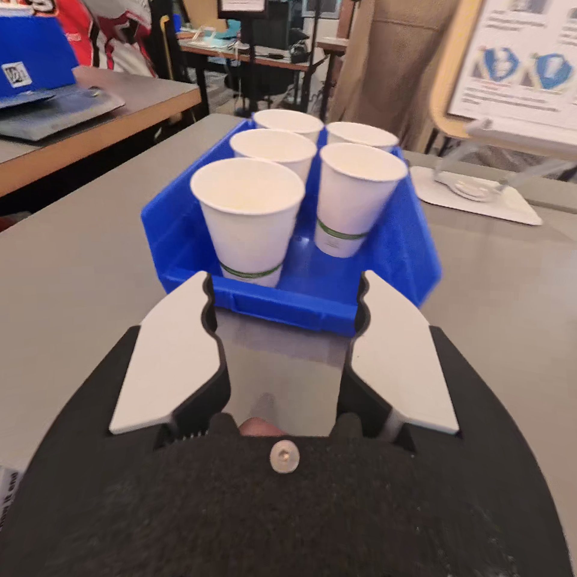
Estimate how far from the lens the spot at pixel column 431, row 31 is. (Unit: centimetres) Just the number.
115.7
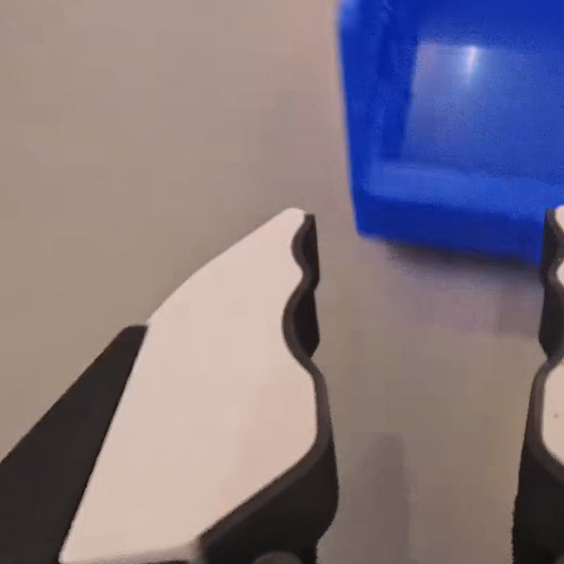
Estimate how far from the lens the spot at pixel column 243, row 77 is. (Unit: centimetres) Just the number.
29.2
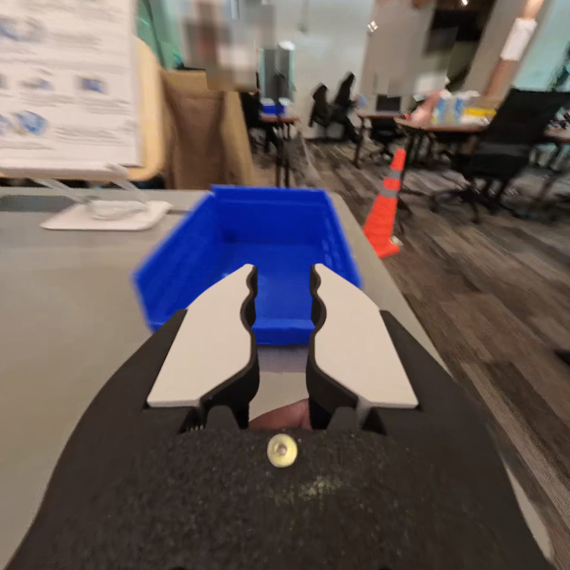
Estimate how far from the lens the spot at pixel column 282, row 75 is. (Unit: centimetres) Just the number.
154.6
